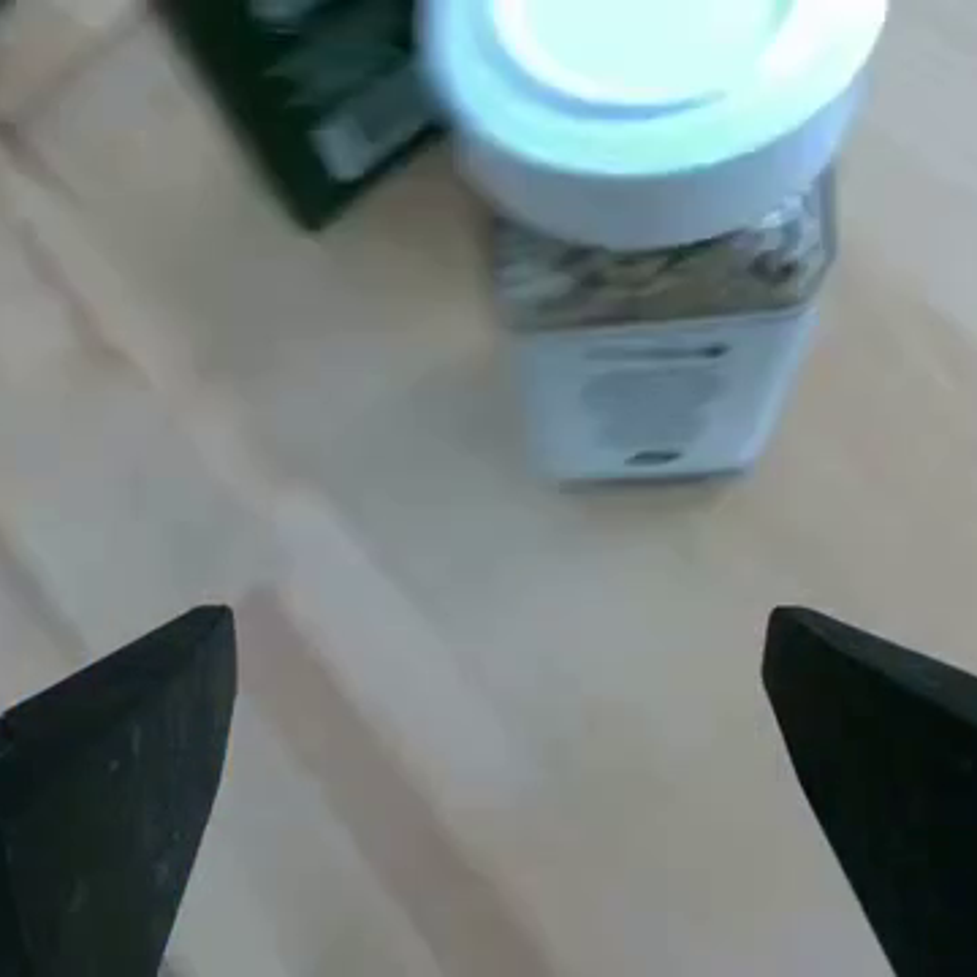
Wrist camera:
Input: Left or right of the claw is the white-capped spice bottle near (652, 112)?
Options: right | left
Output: right
